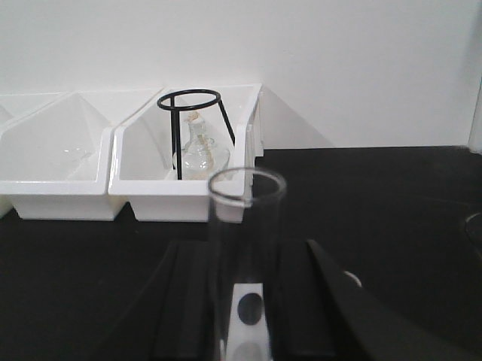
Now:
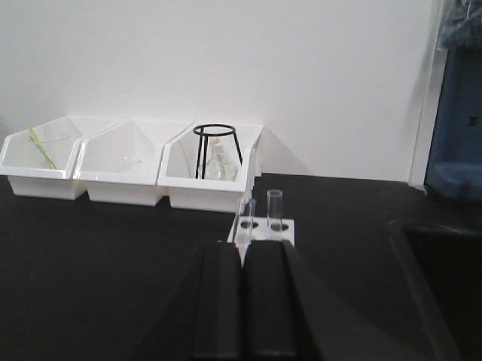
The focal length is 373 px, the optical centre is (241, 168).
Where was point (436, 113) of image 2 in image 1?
out of view
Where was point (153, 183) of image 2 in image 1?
[101, 192]
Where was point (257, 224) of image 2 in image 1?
hidden
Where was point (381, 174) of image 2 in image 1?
[429, 139]
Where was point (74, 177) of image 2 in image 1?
out of view
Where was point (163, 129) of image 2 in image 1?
[123, 102]
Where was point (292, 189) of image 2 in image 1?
[309, 174]
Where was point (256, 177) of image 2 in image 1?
[257, 159]
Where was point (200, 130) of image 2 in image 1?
[170, 102]
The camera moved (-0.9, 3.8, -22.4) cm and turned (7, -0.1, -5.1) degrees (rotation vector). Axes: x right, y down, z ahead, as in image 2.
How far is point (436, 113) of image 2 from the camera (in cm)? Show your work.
Same point in image 1: out of view, so can't triangulate
Depth ≈ 73.0 cm
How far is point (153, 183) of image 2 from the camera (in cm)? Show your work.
Same point in image 1: (101, 192)
Lens distortion: small
Corrected for the turn = (101, 192) rotated by (-7, 0.1, 5.1) degrees = (96, 225)
Parallax in x = 96 - 153 = -57 px
Pixels from centre = 96 - 241 = -145 px
Depth = (focal length * move right - pixels from centre * move ahead) / parallax = (373 * (-0.9) - (-145) * (-22.4)) / (-57) = (-335.7 - 3248) / (-57) = -3583.7 / (-57) = 62.9 cm
